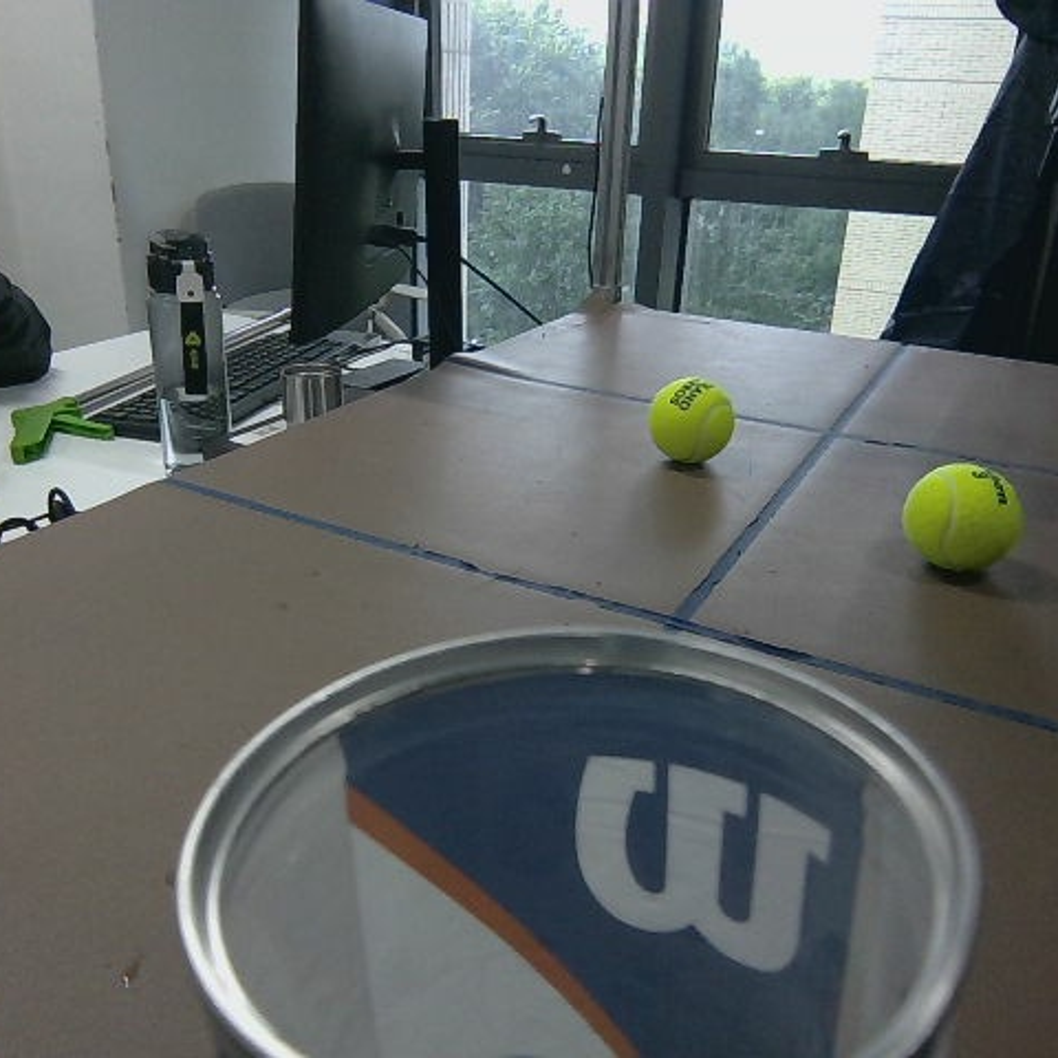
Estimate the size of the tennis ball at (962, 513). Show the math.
Real size ≈ 6.5 cm
Endpoints: (962, 463), (962, 569)
Size in the image = 569 − 463 = 106 px
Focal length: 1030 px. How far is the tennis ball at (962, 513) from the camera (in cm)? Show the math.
Distance from the camera = focal length × real size ÷ size in the image = 1030 × 6.5 ÷ 106 = 63.2 cm
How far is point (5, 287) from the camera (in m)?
1.25
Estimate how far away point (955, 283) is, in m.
2.18
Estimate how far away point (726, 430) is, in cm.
79.3
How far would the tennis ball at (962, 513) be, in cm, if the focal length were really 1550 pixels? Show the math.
Distance from the camera = focal length × real size ÷ size in the image = 1550 × 6.5 ÷ 106 = 95.0 cm
